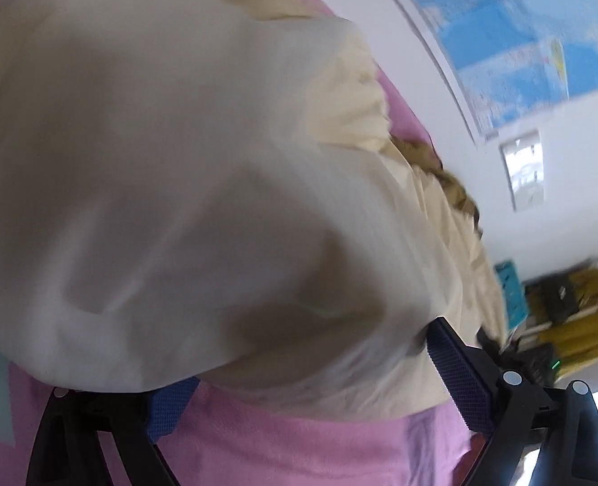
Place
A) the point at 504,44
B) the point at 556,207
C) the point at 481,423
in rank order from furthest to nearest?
the point at 556,207, the point at 504,44, the point at 481,423

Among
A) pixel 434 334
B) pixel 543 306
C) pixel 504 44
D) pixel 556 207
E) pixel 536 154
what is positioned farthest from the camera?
pixel 543 306

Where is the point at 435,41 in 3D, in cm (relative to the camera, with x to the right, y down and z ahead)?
(17.1, -26.5, 25.7)

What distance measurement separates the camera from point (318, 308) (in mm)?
85

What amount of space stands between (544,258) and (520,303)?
0.26 metres

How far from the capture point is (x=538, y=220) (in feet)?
1.85

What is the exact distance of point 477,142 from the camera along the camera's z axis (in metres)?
0.39

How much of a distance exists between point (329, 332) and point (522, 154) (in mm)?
563

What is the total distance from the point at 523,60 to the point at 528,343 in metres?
1.22

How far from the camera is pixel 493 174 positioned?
17.80 inches

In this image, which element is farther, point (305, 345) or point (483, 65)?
point (483, 65)

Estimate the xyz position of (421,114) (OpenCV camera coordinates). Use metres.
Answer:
(0.185, -0.200, 0.364)

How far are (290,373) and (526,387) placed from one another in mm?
77

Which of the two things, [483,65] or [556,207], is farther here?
[556,207]

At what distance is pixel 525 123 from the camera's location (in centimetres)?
33.0

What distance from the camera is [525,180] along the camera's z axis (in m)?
0.45

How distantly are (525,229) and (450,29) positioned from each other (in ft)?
2.13

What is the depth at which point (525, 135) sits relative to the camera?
351 millimetres

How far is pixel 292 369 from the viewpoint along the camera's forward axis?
0.08 metres

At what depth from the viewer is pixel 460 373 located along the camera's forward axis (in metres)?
0.07

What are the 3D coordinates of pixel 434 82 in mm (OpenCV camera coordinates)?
(189, -232, 312)

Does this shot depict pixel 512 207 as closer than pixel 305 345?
No

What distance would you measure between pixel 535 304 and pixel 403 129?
1.17 meters
